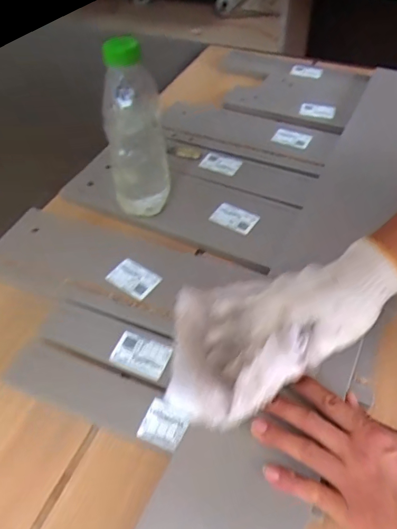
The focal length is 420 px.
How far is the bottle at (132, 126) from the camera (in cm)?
54.1
